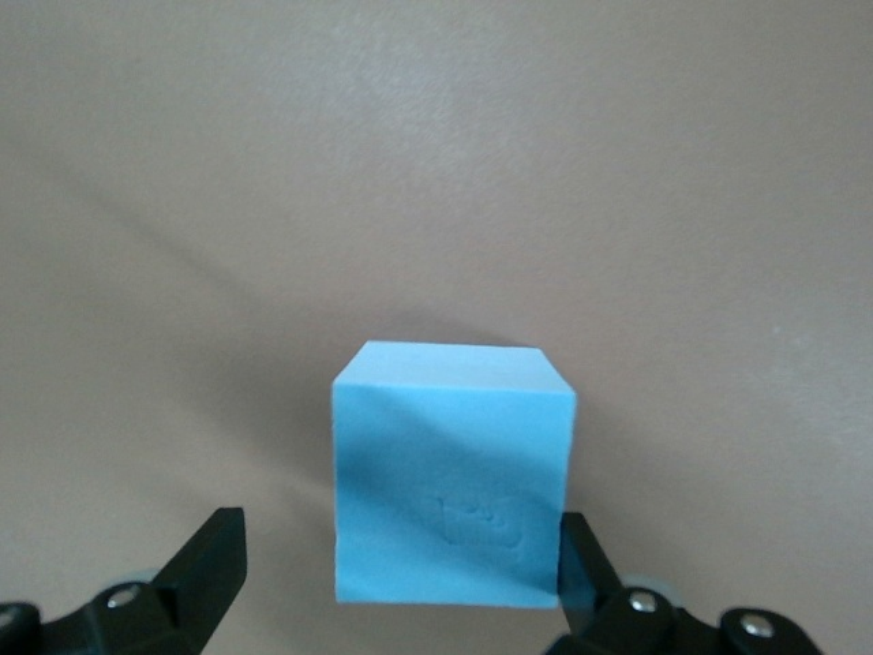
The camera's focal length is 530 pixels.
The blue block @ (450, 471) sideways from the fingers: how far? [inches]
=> Around 0.5 in to the right.
